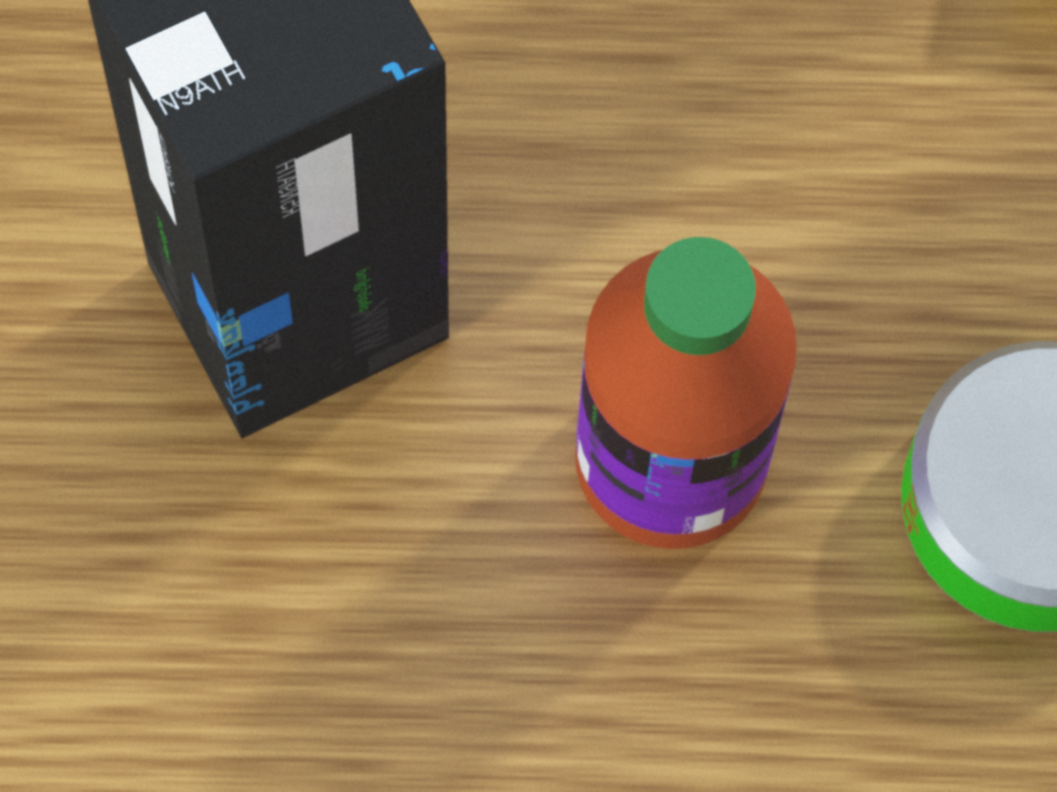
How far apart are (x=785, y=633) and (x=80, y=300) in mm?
245

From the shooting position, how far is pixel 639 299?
36.89 inches

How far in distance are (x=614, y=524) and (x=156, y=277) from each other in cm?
16.6

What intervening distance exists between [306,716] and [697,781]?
120 millimetres

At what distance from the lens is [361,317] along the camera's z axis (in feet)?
3.30

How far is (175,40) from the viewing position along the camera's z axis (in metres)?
0.88

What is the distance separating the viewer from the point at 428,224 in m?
0.97

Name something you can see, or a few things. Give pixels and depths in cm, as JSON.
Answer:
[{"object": "bottle", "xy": [683, 393], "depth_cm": 93.5}]

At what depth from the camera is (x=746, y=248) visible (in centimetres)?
107.2

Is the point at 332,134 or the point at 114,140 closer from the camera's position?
the point at 332,134

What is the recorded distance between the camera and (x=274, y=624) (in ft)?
3.36

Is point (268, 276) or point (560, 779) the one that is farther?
point (560, 779)

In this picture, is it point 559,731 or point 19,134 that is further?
point 19,134

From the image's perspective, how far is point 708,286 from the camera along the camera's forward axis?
0.92 metres

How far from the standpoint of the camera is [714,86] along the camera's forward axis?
1092 mm

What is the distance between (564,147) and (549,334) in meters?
0.07

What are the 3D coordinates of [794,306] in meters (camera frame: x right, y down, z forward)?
(0.084, -0.028, 1.065)

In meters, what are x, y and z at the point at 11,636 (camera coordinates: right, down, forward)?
(-0.157, 0.073, 1.022)
